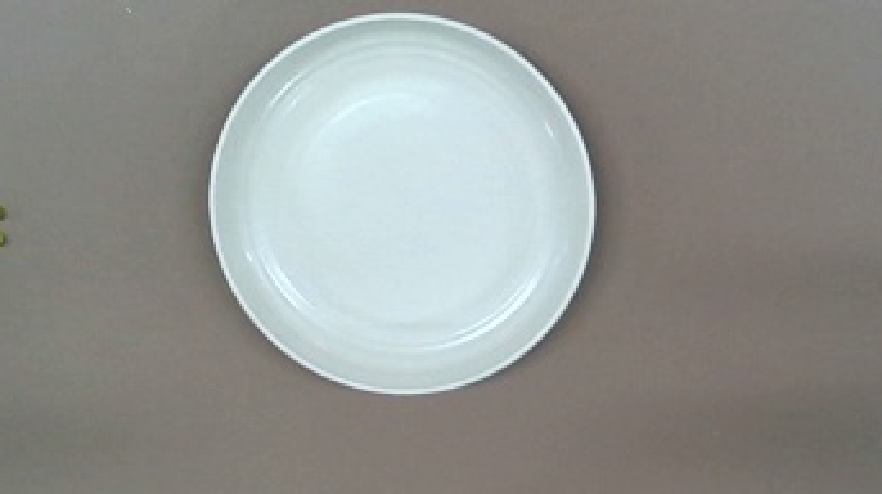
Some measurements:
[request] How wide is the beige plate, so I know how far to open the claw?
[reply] 200 mm
